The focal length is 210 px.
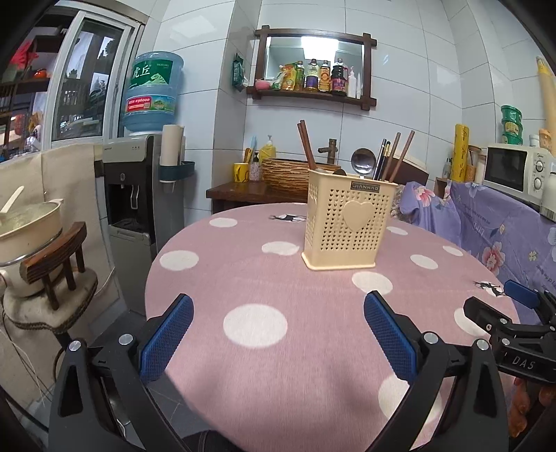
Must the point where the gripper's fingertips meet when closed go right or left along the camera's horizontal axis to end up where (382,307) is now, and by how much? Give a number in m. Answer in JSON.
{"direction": "right", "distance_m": 0.051}

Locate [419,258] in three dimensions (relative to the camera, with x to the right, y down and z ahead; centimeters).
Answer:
(31.8, 5.7, 40.2)

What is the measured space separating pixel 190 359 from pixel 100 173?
1.009 m

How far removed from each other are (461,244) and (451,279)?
706 millimetres

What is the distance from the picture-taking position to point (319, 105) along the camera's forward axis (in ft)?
3.581

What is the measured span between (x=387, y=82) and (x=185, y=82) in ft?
3.817

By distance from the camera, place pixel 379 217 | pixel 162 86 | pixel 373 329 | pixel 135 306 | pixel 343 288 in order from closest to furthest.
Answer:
pixel 373 329
pixel 343 288
pixel 379 217
pixel 162 86
pixel 135 306

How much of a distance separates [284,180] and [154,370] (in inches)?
34.12

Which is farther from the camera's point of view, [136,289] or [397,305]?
[136,289]

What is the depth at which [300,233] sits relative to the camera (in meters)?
0.494

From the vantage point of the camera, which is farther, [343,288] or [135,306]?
[135,306]

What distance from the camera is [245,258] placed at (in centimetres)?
35.9

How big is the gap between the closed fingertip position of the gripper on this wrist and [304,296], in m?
0.156

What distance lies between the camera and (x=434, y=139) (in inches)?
39.73

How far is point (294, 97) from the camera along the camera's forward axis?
3.602 ft

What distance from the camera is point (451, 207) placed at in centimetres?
86.2

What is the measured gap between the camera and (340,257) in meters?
0.341

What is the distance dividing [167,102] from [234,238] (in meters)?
0.745

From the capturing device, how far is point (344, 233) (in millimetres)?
323

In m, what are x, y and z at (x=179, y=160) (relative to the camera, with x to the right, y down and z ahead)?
(-0.395, -0.289, 0.752)

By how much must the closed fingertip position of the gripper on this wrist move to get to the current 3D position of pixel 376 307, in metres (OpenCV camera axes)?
(0.050, 0.003, -0.035)

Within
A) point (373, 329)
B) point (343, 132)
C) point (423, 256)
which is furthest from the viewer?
point (343, 132)

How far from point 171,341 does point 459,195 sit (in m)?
1.292

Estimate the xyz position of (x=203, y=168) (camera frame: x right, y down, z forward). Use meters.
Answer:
(-0.356, -0.307, 0.933)

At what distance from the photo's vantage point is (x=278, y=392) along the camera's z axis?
0.467ft

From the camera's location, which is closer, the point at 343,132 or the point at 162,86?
the point at 162,86

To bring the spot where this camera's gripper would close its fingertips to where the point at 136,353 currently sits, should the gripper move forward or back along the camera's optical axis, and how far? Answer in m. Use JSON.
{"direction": "back", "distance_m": 0.073}
